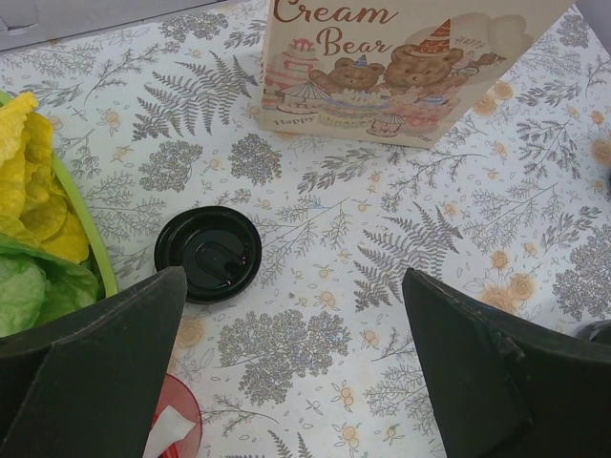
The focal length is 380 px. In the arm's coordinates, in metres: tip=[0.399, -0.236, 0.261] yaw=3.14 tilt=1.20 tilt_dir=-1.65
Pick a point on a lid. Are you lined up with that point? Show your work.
Lid: at (211, 240)
Going straight down, the gripper lands at: (254, 323)
Error right in the image ≈ -0.045 m
Error up in the image ≈ 0.072 m
Image right, in the arm's axes = (cos(yaw), sin(yaw)) = (cos(3.14), sin(3.14)) = (-1.000, 0.002)
Image up, in the arm's axes = (-sin(yaw), cos(yaw)) = (-0.002, -1.000)
Move = error right · image right + error up · image up = -0.045 · (-1.000, 0.002) + 0.072 · (-0.002, -1.000) = (0.045, -0.072) m
New position = tip + move = (0.399, -0.236) + (0.045, -0.072) = (0.444, -0.308) m
Distance to move = √(0.045² + (-0.072)²) = 0.085 m
Lined up (within 0.02 m)? 0.085 ≥ 0.02, so no
